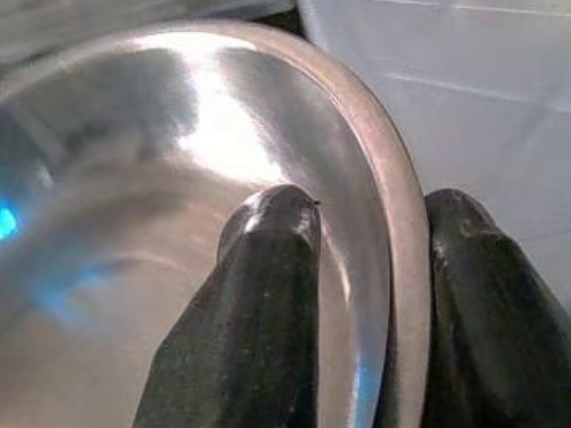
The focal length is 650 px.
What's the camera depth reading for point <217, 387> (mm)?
62 millimetres
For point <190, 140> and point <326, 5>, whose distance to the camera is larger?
point <326, 5>
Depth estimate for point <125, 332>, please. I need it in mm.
162 millimetres
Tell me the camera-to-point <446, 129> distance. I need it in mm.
314 millimetres
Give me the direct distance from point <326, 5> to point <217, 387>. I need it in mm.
475 millimetres
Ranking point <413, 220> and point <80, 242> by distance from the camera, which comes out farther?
point <80, 242>
